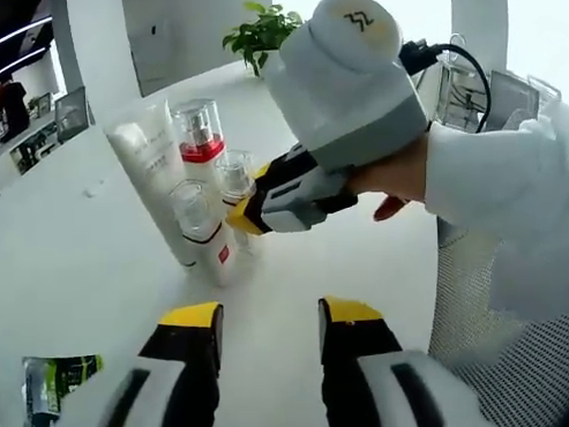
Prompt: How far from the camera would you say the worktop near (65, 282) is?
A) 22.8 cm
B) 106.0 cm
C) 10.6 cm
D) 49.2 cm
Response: A

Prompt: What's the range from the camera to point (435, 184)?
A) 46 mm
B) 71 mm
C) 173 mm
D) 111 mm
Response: D

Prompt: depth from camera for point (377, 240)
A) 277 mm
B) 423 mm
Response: A

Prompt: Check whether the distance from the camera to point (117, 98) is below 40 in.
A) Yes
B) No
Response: B

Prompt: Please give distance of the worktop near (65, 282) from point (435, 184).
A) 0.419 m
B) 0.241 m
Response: A

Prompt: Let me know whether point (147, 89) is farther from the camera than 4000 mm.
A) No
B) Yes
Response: A

